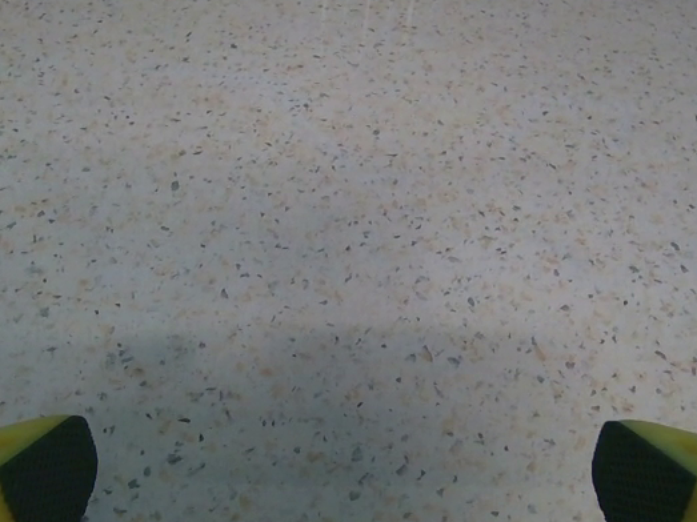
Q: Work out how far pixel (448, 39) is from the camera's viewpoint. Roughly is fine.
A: roughly 12 inches
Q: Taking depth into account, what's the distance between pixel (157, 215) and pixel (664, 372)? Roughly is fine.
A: roughly 8 inches
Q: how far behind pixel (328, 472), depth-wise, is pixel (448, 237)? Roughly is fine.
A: roughly 2 inches
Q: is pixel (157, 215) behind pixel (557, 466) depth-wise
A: yes
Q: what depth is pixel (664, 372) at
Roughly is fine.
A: roughly 7 inches
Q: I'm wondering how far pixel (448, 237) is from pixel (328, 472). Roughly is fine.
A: roughly 4 inches
